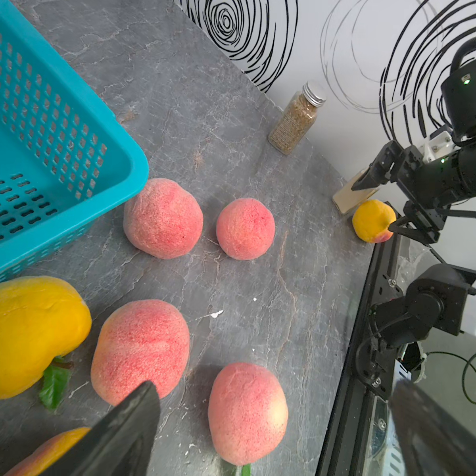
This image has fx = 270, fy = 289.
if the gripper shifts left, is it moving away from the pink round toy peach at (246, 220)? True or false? False.
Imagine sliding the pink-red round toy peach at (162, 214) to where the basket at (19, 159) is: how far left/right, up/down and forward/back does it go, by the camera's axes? Left by 5.8 inches, up by 2.0 inches, forward by 0.4 inches.
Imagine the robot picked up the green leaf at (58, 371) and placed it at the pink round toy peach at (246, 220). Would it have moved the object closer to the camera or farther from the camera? Farther.
